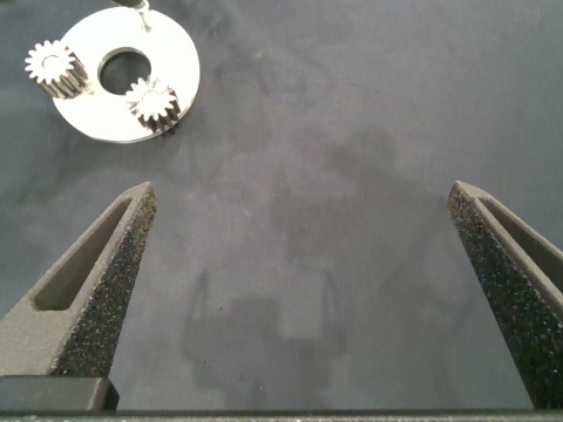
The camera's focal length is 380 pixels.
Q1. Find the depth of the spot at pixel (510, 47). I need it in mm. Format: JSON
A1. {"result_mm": 390}

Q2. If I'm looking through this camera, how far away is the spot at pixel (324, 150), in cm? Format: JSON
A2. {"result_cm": 35.4}

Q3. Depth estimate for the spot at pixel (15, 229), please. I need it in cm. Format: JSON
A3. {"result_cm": 32.1}

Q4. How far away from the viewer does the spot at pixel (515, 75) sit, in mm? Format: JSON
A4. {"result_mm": 383}

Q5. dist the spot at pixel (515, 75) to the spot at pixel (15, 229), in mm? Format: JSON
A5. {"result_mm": 491}

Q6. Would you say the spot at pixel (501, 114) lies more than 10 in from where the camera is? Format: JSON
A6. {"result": true}

